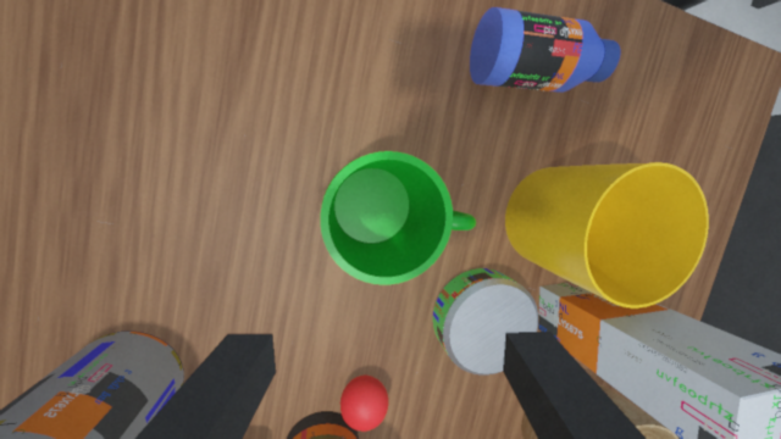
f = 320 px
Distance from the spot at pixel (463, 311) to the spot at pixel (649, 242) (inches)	6.0
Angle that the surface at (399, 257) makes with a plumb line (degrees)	3
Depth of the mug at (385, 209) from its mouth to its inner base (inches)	2.8
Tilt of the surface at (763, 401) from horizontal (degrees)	1
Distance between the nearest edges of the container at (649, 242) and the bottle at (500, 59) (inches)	2.3
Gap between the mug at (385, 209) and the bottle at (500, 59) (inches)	3.3
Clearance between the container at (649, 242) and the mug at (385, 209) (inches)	2.0
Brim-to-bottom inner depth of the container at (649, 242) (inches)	3.5
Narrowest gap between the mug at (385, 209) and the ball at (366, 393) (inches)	4.0
